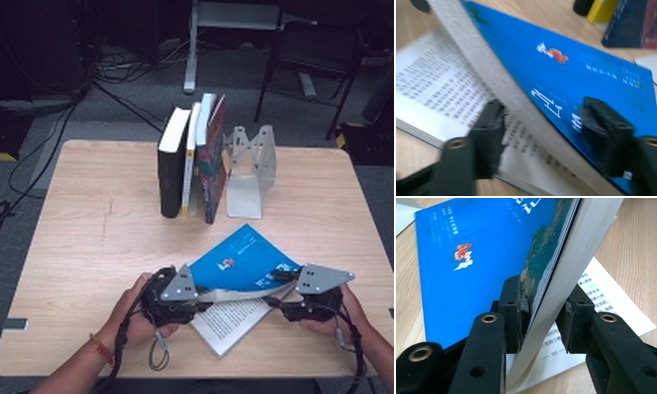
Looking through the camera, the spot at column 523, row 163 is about five inches away.
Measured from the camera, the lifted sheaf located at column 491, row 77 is four inches away.
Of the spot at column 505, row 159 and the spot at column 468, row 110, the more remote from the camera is the spot at column 468, row 110.
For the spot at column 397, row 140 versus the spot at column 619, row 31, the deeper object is the spot at column 619, row 31.
